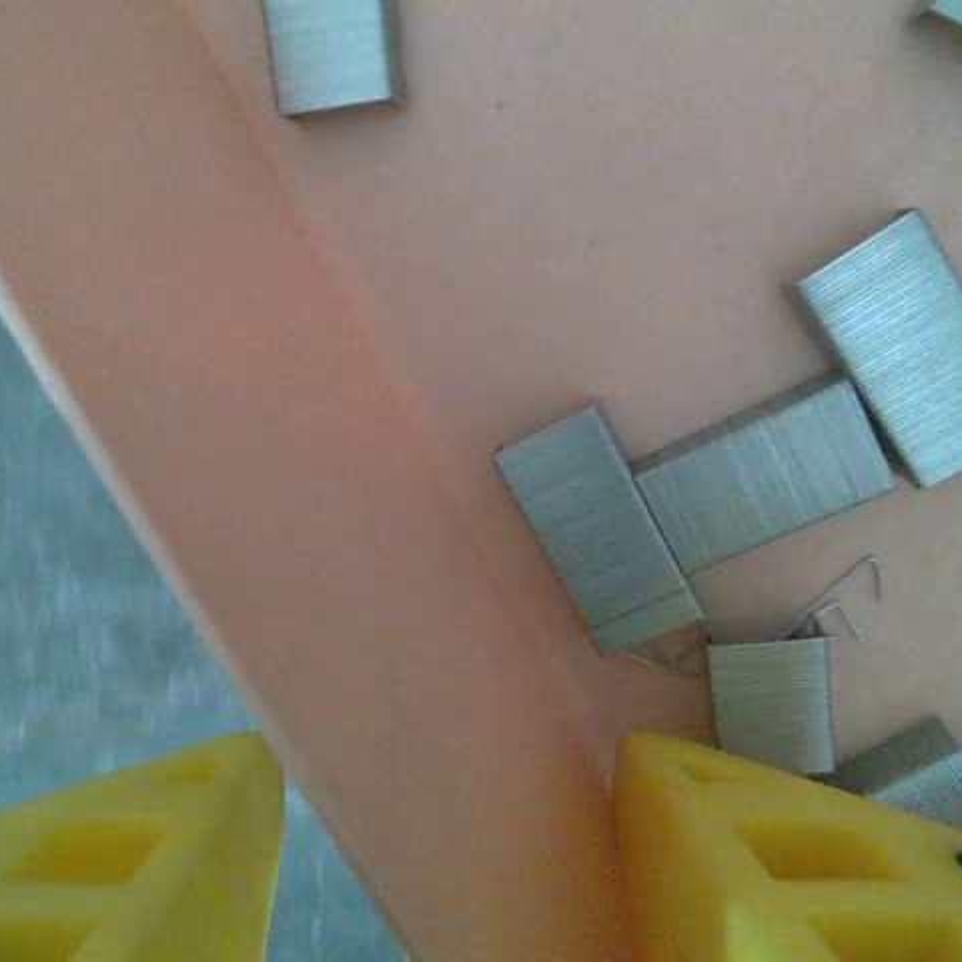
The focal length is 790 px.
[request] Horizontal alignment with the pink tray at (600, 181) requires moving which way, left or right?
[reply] right
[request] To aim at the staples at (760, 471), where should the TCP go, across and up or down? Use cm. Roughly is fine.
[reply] right: 3; up: 4
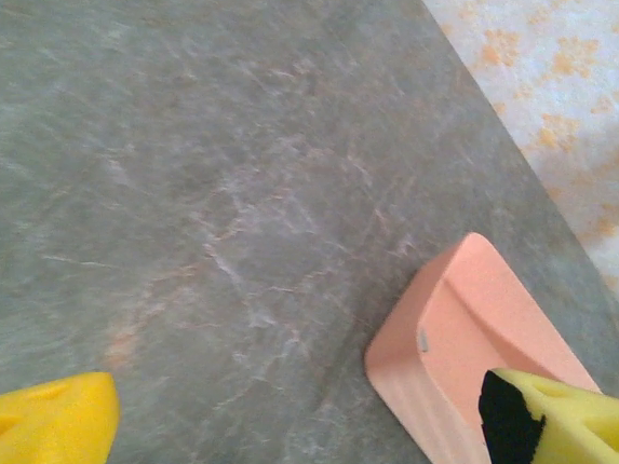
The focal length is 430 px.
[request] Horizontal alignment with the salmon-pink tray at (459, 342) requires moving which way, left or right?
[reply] right
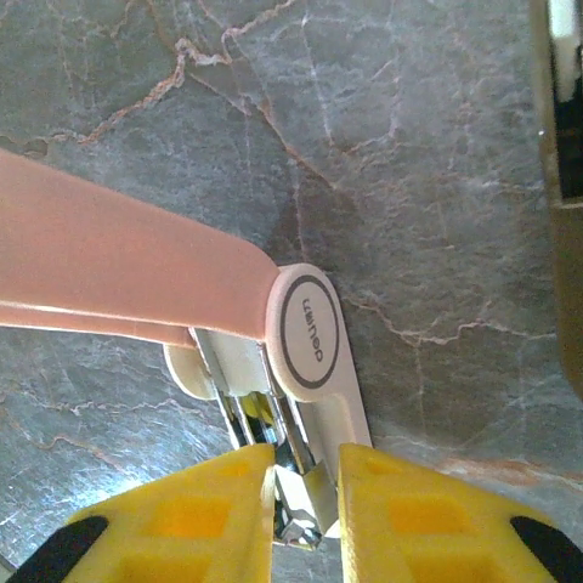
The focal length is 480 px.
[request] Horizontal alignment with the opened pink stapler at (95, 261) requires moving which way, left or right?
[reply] left
